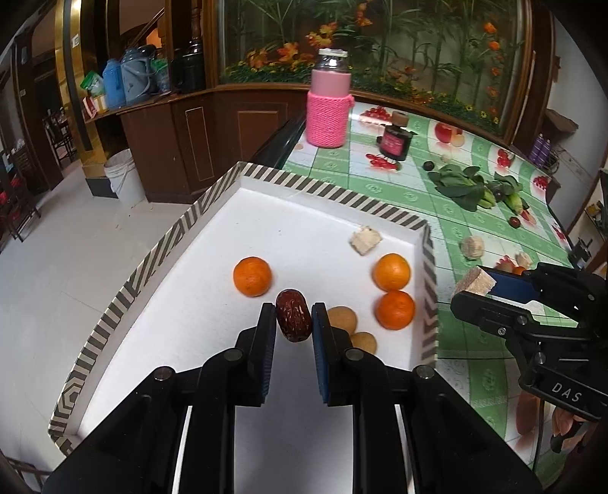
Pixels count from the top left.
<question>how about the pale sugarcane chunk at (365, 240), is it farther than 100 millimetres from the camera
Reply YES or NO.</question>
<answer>YES</answer>
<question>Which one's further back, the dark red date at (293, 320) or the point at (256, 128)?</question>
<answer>point at (256, 128)</answer>
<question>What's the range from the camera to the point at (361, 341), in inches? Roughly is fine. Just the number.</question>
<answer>6</answer>
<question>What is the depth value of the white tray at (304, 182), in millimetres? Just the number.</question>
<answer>242</answer>
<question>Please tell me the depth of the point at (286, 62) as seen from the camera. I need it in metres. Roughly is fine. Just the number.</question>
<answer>0.90</answer>
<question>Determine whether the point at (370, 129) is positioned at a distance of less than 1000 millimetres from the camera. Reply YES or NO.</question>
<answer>YES</answer>
